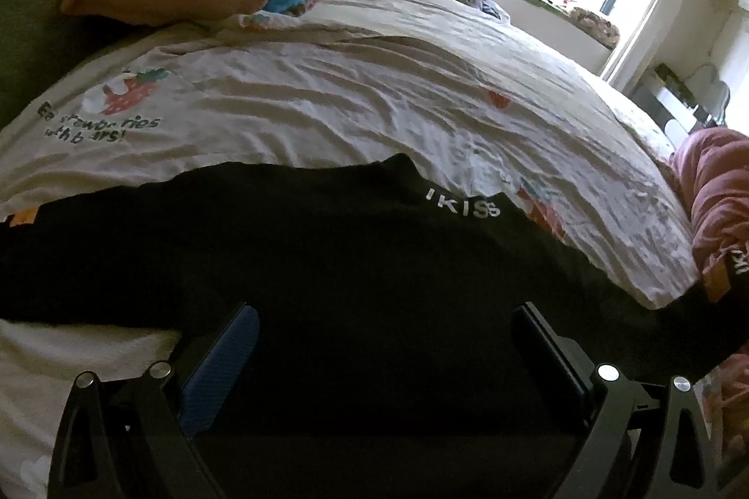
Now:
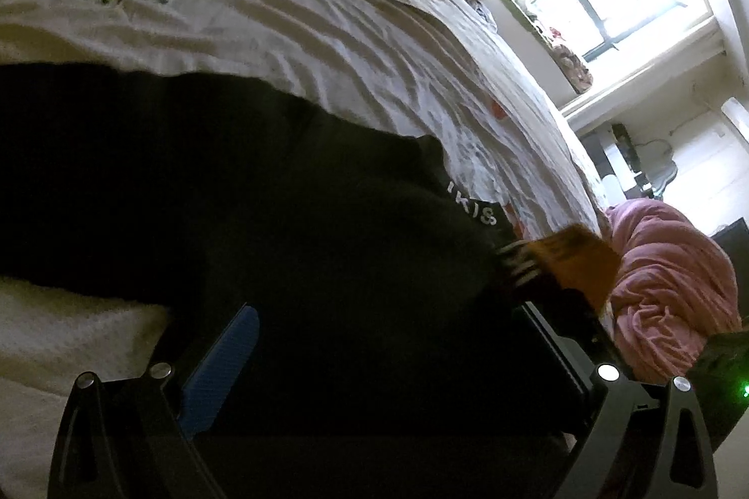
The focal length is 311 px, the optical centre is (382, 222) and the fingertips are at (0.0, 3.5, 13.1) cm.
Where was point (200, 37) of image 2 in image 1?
[183, 144]
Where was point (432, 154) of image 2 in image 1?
[402, 171]
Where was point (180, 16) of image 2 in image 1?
[167, 132]
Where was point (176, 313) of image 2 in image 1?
[183, 333]
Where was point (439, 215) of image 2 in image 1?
[422, 223]
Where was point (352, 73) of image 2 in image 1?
[318, 125]
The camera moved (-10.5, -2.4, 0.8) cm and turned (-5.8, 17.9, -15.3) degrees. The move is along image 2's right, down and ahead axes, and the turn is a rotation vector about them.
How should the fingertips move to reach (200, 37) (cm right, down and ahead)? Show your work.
Same point in image 1: (183, 144)
Lens distortion: significant, but it mostly cancels in the depth
Without the rotation = (183, 144) rotated by (5.8, -17.9, 15.3) degrees = (38, -6)
Parallax in x = 38 - 200 = -162 px
Pixels from centre = 38 - 382 = -344 px
Depth = (focal length * move right - pixels from centre * move ahead) / parallax = (311 * (-10.5) - (-344) * 0.8) / (-162) = (-3265.5 - (-275.2)) / (-162) = -2990.3 / (-162) = 18.5 cm
Right of the camera: about -14.7 cm
Down from the camera: about -14.9 cm
From the fingertips = (right, down, depth) - fingertips = (-14.7, -14.9, 18.5) - (0.0, 3.5, 13.1) = (-14.7, -18.4, 5.4) cm
Between the fingers? no
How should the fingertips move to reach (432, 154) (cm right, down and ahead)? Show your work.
Same point in image 1: (402, 171)
Lens distortion: small
Without the rotation = (402, 171) rotated by (5.8, -17.9, 15.3) degrees = (322, 131)
Parallax in x = 322 - 432 = -110 px
Pixels from centre = 322 - 382 = -60 px
Depth = (focal length * move right - pixels from centre * move ahead) / parallax = (311 * (-10.5) - (-60) * 0.8) / (-110) = (-3265.5 - (-48)) / (-110) = -3217.5 / (-110) = 29.2 cm
Right of the camera: about 4.9 cm
Down from the camera: about -6.6 cm
From the fingertips = (right, down, depth) - fingertips = (4.9, -6.6, 29.2) - (0.0, 3.5, 13.1) = (4.9, -10.1, 16.1) cm
Between the fingers? no
